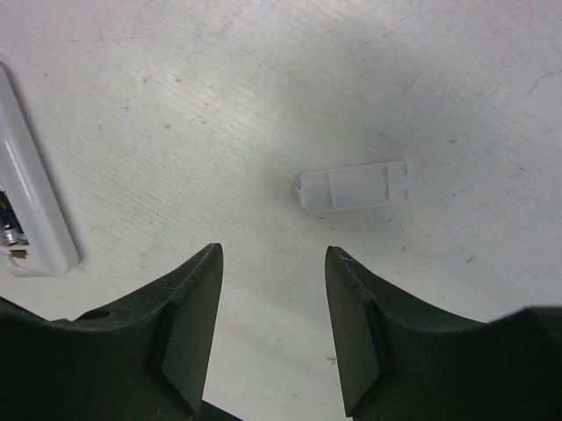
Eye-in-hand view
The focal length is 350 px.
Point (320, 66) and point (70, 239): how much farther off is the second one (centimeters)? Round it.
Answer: By about 6 centimeters.
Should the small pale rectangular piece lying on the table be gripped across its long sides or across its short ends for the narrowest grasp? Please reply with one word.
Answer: Sides
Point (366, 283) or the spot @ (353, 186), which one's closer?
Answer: It's point (366, 283).
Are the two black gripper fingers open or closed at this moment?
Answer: The gripper fingers are open, with a clear gap between them.
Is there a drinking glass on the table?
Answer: No, there is not.
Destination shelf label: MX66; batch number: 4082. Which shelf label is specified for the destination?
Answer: The destination shelf label is MX66.
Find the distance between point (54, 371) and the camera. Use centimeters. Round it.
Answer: 4 centimeters or so.
